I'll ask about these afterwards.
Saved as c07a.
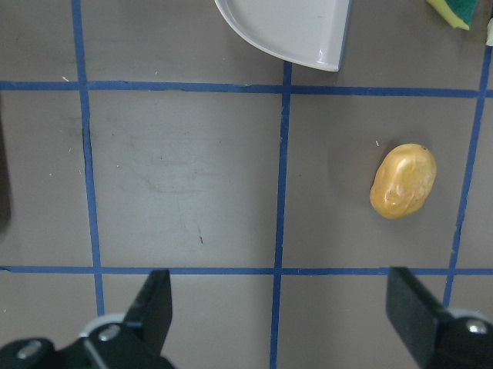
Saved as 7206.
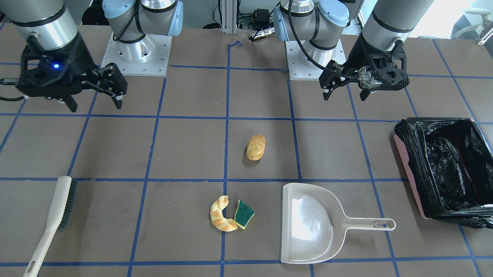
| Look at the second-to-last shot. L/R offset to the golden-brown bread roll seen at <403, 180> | Right 15.3cm. |
